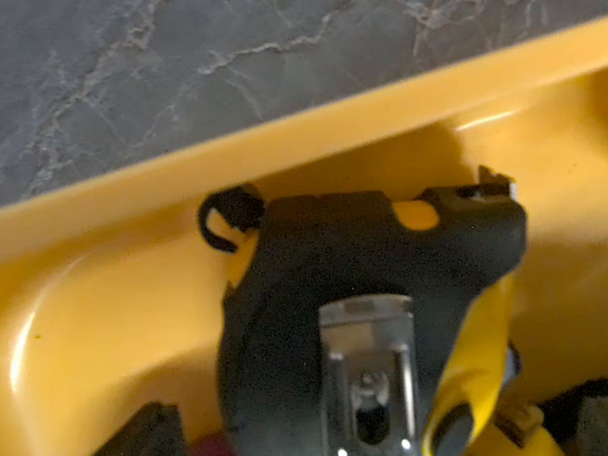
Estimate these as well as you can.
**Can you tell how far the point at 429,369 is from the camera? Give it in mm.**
About 108 mm.

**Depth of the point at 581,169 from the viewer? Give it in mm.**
About 128 mm.

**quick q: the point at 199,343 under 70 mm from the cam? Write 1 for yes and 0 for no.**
0

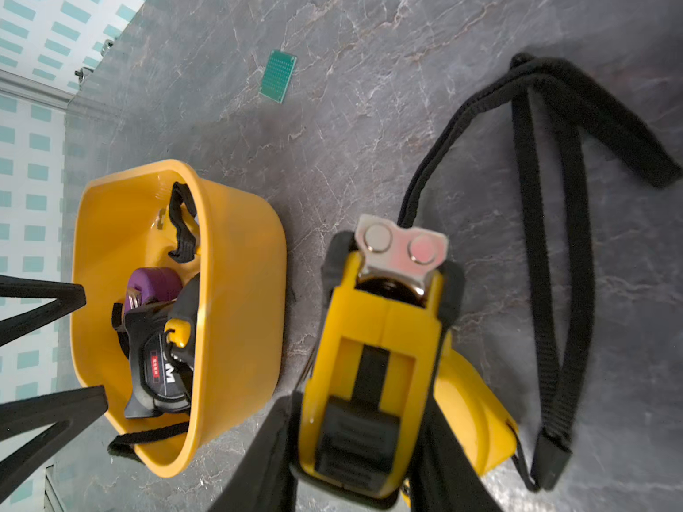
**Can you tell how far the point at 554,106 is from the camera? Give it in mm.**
About 111 mm.

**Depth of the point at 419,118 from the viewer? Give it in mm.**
About 147 mm.

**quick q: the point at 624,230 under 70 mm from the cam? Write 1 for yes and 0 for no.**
0

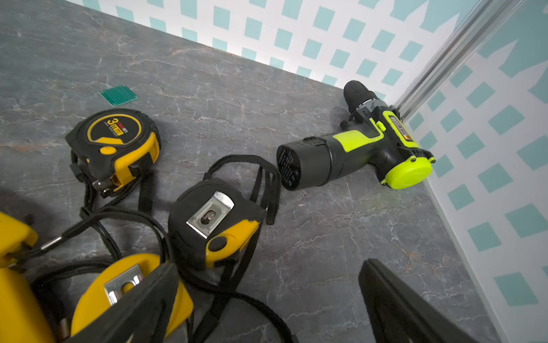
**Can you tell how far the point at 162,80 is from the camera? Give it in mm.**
About 269 mm.

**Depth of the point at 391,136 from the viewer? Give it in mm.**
About 259 mm.

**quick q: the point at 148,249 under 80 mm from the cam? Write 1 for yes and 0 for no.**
0

